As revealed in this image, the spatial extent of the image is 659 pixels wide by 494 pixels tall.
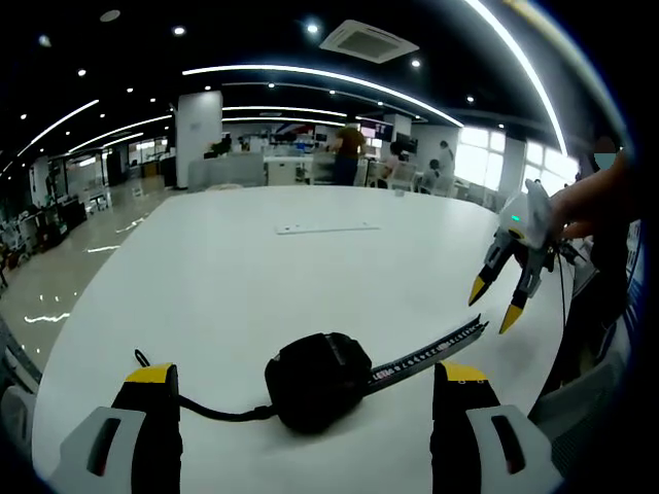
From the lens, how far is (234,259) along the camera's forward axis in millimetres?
399

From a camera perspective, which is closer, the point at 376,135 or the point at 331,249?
the point at 331,249

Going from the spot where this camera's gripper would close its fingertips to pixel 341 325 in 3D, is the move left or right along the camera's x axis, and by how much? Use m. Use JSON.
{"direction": "right", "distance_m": 0.028}

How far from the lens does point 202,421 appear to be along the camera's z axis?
14.3cm

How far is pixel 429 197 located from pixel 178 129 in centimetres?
549.7

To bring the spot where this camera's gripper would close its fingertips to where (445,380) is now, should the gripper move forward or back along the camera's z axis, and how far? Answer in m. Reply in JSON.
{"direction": "back", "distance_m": 0.036}

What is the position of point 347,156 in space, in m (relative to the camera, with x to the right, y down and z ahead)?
(0.398, -1.359, 2.609)

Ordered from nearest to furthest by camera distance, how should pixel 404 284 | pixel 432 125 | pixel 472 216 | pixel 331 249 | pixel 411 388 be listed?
pixel 411 388 < pixel 404 284 < pixel 331 249 < pixel 472 216 < pixel 432 125

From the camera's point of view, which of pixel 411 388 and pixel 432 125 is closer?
pixel 411 388

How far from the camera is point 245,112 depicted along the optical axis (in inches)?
188.16

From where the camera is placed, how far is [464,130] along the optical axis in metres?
3.991

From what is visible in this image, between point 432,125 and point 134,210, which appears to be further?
point 432,125

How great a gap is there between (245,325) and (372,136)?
12.669ft

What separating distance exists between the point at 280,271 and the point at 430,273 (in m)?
0.301

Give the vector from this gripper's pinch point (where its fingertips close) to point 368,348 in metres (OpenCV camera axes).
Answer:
(0.058, 0.047, 0.130)

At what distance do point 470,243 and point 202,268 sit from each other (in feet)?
2.505

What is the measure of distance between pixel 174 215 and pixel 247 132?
18.802 ft

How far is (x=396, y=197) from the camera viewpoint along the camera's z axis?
42.62 inches

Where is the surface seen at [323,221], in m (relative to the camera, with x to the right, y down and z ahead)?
(0.020, -0.112, 0.615)

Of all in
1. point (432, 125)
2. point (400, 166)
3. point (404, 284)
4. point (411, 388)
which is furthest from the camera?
point (432, 125)

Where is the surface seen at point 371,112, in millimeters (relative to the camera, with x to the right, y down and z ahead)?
(1676, -4588, 5486)

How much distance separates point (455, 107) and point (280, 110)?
4643 millimetres

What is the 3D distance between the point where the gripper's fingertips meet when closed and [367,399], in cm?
11.6

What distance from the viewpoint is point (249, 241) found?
18.69 inches

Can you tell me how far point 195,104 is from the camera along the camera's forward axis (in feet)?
11.907

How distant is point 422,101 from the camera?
3682 mm

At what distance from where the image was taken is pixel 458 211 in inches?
40.98
